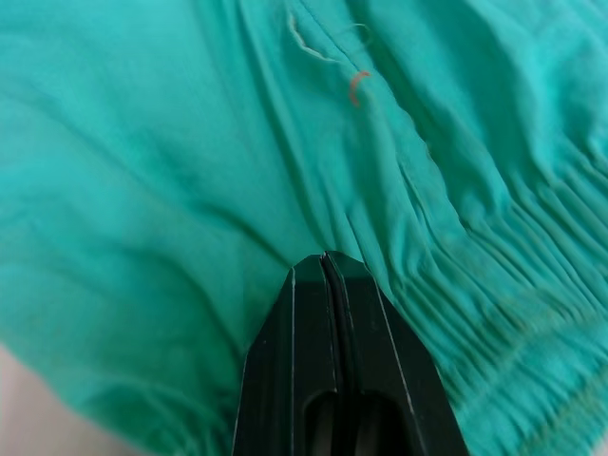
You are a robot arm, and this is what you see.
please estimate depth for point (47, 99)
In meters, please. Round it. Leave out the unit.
0.09

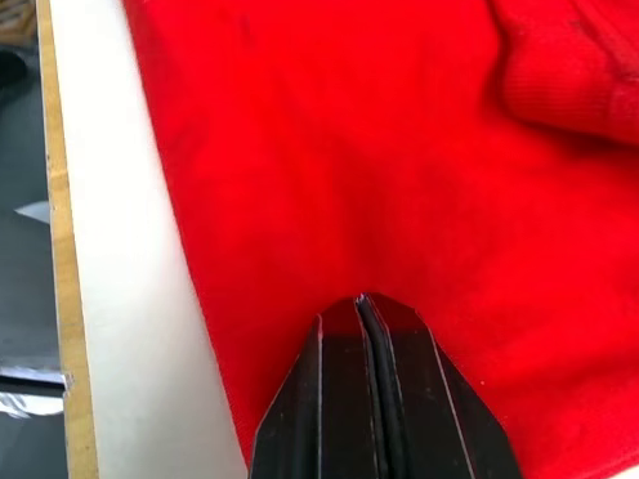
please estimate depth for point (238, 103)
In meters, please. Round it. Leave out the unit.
0.13

